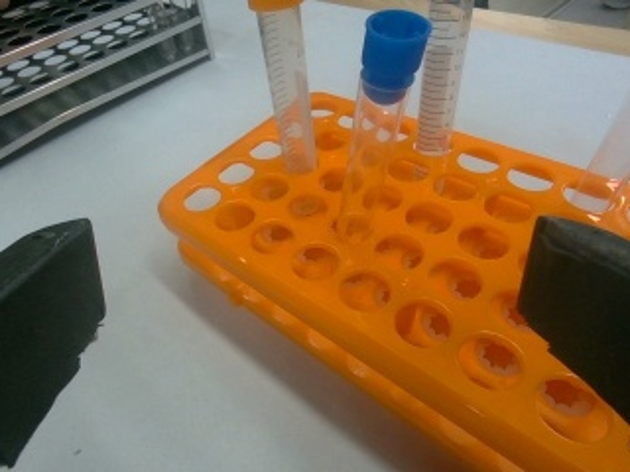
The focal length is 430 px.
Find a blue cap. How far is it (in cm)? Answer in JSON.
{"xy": [396, 34], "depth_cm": 10.9}
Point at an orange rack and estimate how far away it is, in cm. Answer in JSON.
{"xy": [394, 303], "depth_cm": 14.5}
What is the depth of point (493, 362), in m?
0.133
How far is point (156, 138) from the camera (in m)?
0.334
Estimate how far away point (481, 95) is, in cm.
31.6
